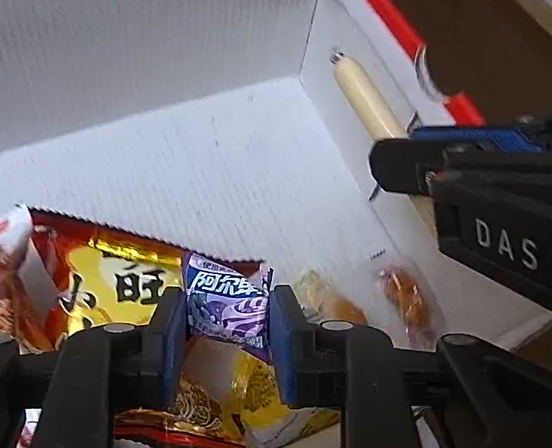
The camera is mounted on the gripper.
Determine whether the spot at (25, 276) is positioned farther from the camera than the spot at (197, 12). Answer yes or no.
no

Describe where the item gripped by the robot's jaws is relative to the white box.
The small purple packet is held between the black jaws, over the inside of the white box.

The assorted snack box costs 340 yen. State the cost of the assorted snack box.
The assorted snack box costs 340 yen.

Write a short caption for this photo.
A robot gripper holds a small wrapped snack over a white box of packaged treats.

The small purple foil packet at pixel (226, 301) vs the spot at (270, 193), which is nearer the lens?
the small purple foil packet at pixel (226, 301)

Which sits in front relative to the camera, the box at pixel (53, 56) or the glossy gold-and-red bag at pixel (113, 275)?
the glossy gold-and-red bag

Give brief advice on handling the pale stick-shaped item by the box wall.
Grip it gently around the middle.

